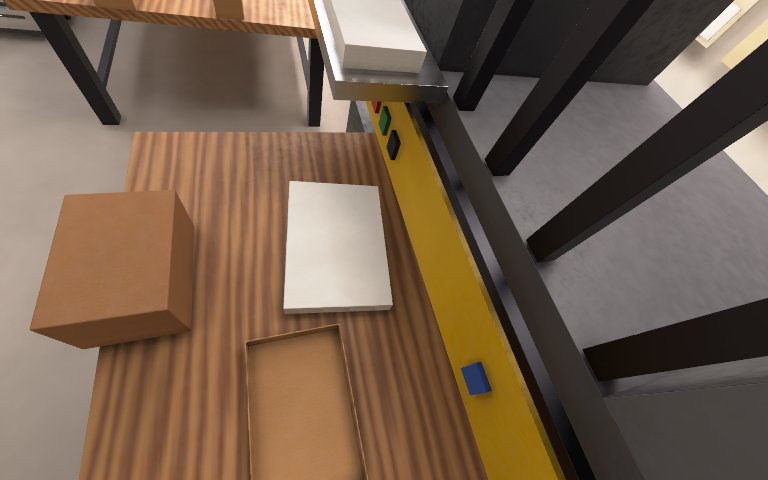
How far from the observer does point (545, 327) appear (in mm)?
800

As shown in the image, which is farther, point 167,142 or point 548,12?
point 167,142

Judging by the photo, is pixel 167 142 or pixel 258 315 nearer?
pixel 258 315

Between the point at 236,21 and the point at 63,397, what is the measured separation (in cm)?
214.8

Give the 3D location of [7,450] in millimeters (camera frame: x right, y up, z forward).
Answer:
(-1601, -895, 1341)

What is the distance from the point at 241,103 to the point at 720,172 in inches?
119.71

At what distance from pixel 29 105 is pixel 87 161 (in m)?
0.668

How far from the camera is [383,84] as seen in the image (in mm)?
1029

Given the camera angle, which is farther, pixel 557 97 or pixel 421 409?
pixel 421 409

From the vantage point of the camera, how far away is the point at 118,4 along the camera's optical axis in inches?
65.02

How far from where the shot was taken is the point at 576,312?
30.20 inches

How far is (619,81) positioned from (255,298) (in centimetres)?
183.5

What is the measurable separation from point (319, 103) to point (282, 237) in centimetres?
168.6

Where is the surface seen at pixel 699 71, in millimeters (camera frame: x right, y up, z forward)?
(3593, 1919, 3591)

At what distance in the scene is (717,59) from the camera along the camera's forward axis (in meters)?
3.439

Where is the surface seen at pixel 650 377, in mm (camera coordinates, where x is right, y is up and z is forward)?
(611, -315, 723)

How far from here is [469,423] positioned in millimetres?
1055

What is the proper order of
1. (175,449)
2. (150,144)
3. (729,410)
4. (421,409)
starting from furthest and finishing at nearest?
(150,144)
(421,409)
(175,449)
(729,410)

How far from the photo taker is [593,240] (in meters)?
0.906

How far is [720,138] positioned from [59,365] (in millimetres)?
2438

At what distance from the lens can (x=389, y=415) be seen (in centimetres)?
101.4

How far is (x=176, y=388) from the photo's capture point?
3.030ft

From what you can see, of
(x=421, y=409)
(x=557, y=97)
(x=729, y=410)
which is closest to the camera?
(x=729, y=410)
